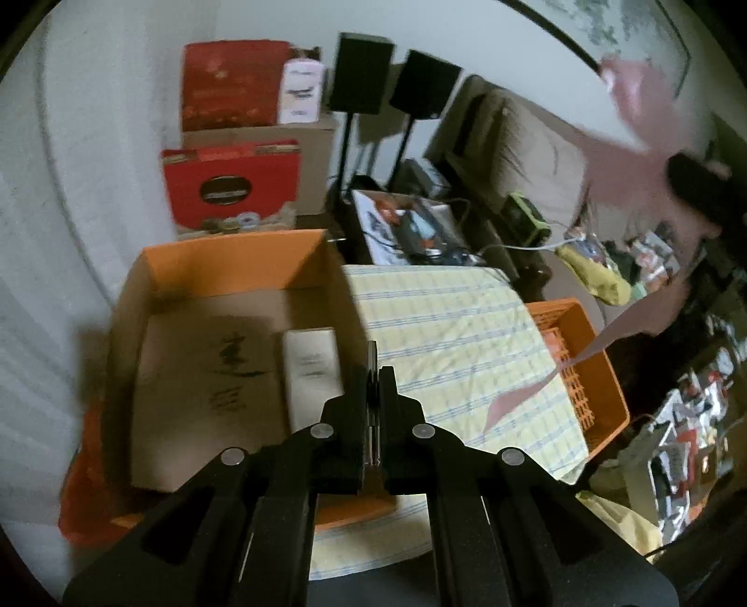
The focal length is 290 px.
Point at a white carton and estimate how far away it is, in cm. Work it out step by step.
Location: (309, 373)
Opposite edges: (284, 382), (340, 374)
Apparent size = √((340 - 284)² + (382 - 374)²) = 57 px
Real size ≈ 5.3 cm
Depth = focal length × real size / apparent size = 290 × 5.3 / 57 = 27.0 cm
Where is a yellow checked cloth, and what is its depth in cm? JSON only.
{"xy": [447, 335], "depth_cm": 39.7}
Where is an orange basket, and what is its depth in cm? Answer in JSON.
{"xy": [603, 373], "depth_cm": 48.1}
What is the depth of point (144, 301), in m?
0.26
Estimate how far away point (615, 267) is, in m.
0.97
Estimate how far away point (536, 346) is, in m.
0.42
